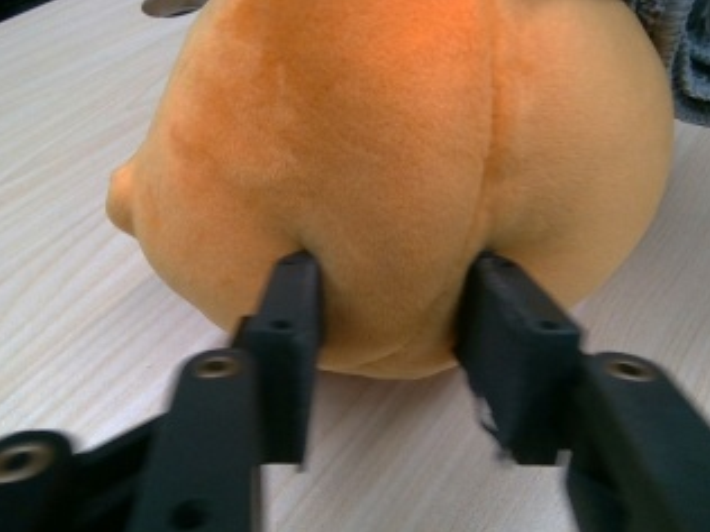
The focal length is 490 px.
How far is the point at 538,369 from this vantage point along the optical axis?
0.246 ft

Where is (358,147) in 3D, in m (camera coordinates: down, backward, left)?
(-0.024, -0.097, -0.001)

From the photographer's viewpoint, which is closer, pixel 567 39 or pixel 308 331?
pixel 308 331

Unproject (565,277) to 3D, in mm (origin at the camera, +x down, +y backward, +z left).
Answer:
(2, -108, -46)

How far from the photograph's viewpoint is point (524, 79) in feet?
0.336

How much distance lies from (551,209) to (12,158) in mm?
262

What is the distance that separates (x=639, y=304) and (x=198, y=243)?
15.4 cm

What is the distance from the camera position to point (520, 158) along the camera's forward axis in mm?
104

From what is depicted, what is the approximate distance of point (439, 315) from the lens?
0.326 feet

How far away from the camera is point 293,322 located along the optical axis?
7.7 cm

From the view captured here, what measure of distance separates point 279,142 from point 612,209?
6.9 centimetres

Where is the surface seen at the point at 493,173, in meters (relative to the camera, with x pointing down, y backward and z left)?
(-0.017, -0.089, -0.025)

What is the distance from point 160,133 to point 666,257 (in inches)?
7.22

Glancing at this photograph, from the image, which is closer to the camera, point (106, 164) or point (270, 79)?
point (270, 79)

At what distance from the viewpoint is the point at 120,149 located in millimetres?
243

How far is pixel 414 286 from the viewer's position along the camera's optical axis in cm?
9.4

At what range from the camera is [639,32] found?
10.7cm

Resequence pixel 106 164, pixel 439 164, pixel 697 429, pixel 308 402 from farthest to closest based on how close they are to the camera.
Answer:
pixel 106 164
pixel 439 164
pixel 308 402
pixel 697 429

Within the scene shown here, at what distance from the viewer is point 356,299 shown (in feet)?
0.320

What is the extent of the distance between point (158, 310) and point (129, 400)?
3.5 centimetres

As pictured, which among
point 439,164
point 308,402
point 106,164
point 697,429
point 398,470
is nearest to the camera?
point 697,429

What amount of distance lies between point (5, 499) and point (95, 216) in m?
0.186

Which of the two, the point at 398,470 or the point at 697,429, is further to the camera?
the point at 398,470
